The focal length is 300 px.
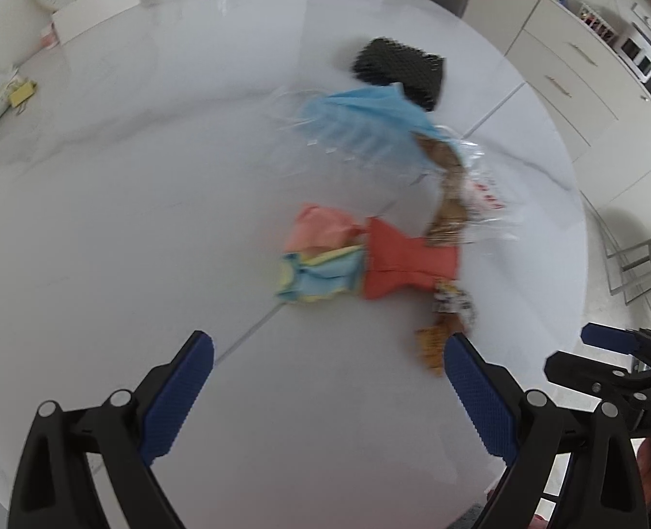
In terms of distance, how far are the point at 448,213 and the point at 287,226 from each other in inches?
4.58

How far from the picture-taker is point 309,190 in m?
0.231

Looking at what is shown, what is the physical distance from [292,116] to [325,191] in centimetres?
9.1

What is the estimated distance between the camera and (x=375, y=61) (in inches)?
10.95

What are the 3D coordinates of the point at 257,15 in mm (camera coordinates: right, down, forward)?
(-109, -391, 337)

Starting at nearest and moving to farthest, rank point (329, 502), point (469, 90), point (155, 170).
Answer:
point (329, 502) → point (155, 170) → point (469, 90)

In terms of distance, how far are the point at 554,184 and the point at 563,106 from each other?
5.599 ft

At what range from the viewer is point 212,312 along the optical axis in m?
0.188

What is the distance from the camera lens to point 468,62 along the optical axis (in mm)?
379

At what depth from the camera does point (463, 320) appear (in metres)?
0.187

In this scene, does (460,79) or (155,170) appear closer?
(155,170)

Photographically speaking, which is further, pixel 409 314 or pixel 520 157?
pixel 520 157

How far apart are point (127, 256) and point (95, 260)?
0.033 metres

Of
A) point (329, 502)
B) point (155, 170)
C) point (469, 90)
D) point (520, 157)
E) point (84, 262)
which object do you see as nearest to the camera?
point (329, 502)

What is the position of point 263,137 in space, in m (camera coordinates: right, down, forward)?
(-0.055, -0.113, 0.244)

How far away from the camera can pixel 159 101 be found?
0.245m

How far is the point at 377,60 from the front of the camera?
28.1cm

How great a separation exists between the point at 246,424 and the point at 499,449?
0.502ft

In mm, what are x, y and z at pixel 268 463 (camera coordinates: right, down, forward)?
(-37, 129, 159)

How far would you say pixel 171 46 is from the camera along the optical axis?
285mm

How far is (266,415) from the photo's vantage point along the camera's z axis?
0.559 feet

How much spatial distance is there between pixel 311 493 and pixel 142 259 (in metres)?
0.203
